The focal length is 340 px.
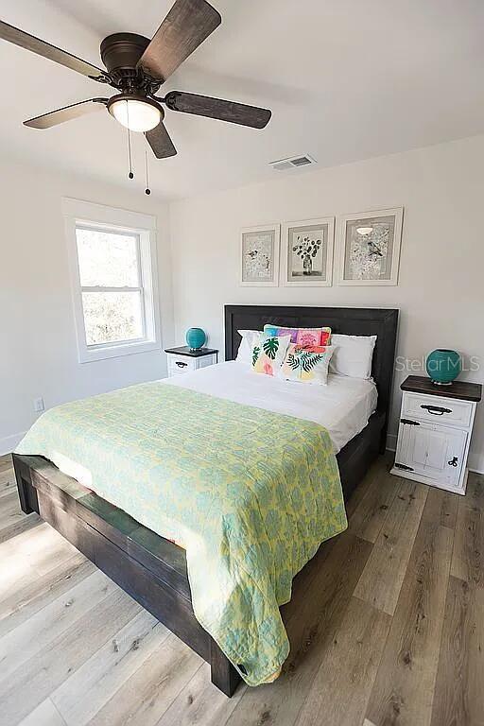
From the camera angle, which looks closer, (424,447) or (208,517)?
(208,517)

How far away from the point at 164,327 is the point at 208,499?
3.40 meters

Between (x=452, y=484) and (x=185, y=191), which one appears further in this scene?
(x=185, y=191)

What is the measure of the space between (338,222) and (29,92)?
2.38m

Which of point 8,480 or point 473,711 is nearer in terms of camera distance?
point 473,711

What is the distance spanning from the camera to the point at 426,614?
1.54 meters

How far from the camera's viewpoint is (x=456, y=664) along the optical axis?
1.34 metres

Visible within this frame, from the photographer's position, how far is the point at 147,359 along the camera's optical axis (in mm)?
4289

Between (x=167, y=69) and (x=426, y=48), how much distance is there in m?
1.18

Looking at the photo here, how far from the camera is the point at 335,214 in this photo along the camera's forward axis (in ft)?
10.1

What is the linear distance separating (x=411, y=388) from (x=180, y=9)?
246 cm

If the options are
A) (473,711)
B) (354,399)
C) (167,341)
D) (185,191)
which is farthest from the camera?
(167,341)

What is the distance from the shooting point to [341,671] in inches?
51.7

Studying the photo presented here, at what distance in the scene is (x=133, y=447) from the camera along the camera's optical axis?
1.60m

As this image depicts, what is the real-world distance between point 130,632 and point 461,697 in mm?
1306

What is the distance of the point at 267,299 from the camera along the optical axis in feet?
11.9

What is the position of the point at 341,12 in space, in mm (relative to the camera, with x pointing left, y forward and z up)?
(-396, 1351, 1392)

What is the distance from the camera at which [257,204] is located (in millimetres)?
3518

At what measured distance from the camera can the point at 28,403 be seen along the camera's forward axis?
3.20 metres

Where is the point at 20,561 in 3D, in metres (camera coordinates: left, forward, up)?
(1.21, 1.85, -1.08)

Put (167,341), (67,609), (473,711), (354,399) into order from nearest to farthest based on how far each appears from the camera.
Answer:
(473,711) < (67,609) < (354,399) < (167,341)

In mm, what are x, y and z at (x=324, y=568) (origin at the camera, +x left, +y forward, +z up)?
(-437, 1796, -1086)

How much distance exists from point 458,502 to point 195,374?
219 cm
